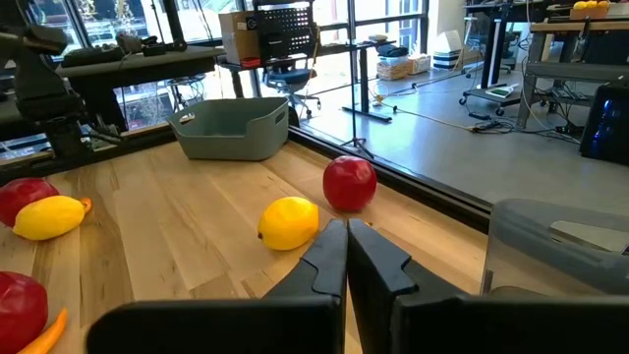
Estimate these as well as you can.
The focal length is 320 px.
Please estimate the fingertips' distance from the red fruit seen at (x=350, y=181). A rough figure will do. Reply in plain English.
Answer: The straight-line distance between the gripper tips and the red fruit seen at (x=350, y=181) is 260 mm.
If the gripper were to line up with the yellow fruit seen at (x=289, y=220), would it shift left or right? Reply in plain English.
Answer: To bring the tool in line with the yellow fruit seen at (x=289, y=220), nudge it left.
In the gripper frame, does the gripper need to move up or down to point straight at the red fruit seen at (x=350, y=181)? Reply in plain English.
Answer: To aim directly at the red fruit seen at (x=350, y=181), the end effector must shift, in its own frame, down.
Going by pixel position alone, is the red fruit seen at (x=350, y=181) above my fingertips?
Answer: Yes.
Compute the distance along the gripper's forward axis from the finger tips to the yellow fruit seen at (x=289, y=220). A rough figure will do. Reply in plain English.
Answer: Looking down the gripper's axis, the fingertips are behind the yellow fruit seen at (x=289, y=220) by 186 mm.
